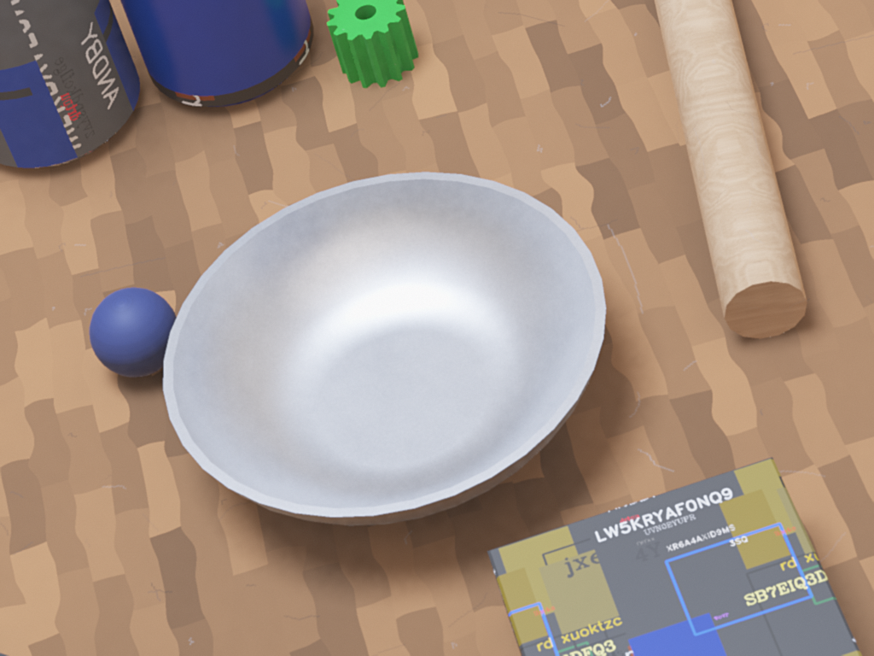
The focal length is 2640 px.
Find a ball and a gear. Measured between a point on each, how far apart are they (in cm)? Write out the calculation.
Ball: at (131, 331), depth ~ 82.0 cm
Gear: at (372, 40), depth ~ 89.2 cm
Gap across the image ~ 12.2 cm
Depth gap = 89.2 - 82.0 = 7.2 cm
Distance = sqrt(gap across the image**2 + depth gap**2) = sqrt(12.2**2 + 7.2**2) = 14.2 cm
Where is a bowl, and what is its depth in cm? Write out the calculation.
Position in the image: (385, 348)
Opposite edges: (171, 421), (600, 278)
Span in pixels = sqrt((600 - 171)**2 + (421 - 278)**2) = 452 px
True span ~ 13.3 cm
Distance = focal length * true span / span in pixels = 2640 * 13.3 / 452 = 77.7 cm
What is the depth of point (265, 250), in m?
0.83
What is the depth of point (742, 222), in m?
0.80
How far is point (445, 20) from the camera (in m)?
0.92
